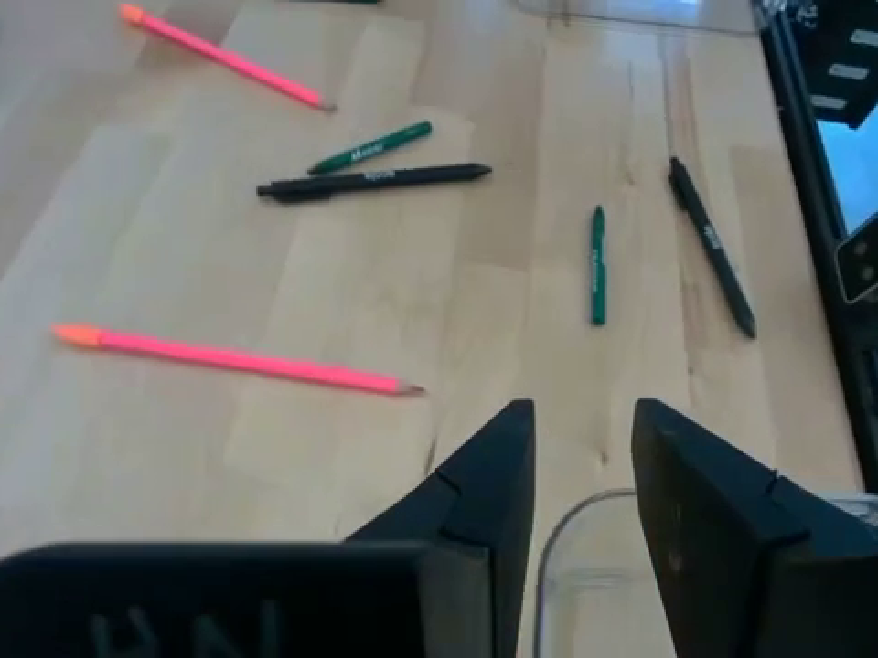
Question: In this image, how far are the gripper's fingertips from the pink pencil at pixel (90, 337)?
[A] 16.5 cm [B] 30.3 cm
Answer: B

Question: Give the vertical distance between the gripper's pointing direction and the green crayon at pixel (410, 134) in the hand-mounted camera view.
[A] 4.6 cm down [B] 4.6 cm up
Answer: B

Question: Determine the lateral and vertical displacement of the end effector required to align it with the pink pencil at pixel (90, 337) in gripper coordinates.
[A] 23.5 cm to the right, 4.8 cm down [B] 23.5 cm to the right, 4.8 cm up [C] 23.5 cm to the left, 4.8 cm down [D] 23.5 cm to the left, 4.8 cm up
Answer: C

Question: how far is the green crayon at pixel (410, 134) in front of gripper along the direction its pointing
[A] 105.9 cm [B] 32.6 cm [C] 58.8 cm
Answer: B

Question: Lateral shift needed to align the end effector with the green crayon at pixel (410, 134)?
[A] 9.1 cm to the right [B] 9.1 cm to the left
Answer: B

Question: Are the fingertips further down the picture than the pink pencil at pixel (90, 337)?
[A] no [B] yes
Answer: B

